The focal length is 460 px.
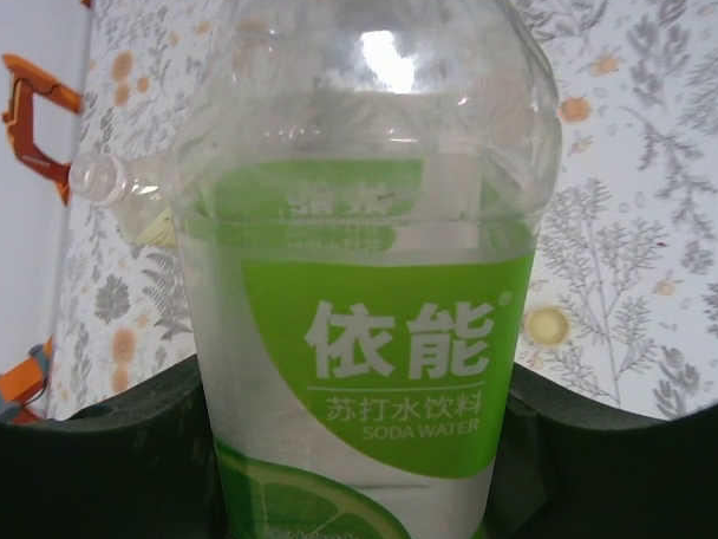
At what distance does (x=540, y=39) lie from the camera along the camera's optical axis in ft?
1.214

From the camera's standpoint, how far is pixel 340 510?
7.7 cm

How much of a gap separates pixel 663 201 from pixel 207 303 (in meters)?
0.350

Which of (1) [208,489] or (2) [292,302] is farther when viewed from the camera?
(1) [208,489]

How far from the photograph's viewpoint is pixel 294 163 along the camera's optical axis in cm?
6.0

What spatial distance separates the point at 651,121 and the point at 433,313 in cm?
35.3

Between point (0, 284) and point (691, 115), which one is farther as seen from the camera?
point (0, 284)

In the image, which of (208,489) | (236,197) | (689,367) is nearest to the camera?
(236,197)

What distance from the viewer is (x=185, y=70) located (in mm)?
540

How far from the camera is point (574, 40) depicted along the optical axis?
1.181ft

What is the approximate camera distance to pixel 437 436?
72 mm

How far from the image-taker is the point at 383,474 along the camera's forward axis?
7.4 cm

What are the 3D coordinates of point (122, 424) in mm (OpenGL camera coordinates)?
(-32, -21, -62)

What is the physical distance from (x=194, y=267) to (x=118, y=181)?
234mm

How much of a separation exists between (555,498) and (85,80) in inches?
31.47

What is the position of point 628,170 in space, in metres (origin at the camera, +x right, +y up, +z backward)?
(0.194, 0.071, -0.334)

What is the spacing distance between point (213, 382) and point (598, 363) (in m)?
0.322

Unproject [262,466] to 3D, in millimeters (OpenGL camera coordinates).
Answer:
(-16, -32, -76)

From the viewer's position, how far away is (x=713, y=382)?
30.0 cm

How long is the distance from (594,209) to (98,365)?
21.61 inches

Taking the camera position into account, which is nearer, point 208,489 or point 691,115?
point 208,489

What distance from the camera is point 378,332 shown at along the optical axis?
0.063m

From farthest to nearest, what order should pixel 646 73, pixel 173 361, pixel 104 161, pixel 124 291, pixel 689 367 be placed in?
1. pixel 124 291
2. pixel 173 361
3. pixel 646 73
4. pixel 689 367
5. pixel 104 161
